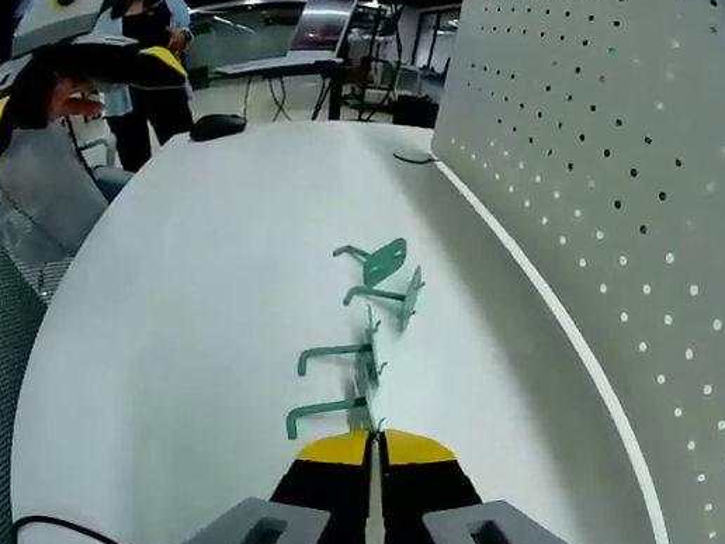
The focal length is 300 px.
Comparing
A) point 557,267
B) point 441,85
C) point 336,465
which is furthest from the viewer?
point 441,85

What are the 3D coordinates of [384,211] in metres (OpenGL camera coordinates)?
(0.020, 0.056, -0.271)

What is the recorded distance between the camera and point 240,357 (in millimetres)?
146

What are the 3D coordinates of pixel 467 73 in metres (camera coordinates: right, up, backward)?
(0.120, 0.239, -0.280)

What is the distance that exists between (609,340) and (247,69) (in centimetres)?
70.5

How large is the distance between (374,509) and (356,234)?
7.64 inches

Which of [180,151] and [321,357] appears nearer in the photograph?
[321,357]

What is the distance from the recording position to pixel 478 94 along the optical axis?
26.8 centimetres

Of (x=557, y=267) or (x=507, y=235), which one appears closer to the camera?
(x=557, y=267)

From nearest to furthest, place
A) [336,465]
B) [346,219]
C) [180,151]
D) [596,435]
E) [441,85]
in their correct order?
[336,465], [596,435], [346,219], [180,151], [441,85]

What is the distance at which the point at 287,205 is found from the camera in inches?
10.30

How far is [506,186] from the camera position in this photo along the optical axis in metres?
0.25

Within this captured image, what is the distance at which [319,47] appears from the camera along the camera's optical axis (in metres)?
0.59

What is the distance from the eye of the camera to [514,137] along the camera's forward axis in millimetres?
226

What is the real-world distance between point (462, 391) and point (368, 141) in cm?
39.2

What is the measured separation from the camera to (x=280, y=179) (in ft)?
0.99

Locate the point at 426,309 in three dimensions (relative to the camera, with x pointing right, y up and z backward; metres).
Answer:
(0.041, -0.024, -0.187)

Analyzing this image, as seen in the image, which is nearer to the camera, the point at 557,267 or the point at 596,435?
the point at 596,435

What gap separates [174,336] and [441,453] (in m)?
0.15

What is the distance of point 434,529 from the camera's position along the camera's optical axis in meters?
0.04

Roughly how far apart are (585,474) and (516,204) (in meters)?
0.22

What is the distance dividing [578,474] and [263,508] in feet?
0.54

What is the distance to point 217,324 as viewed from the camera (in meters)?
0.16
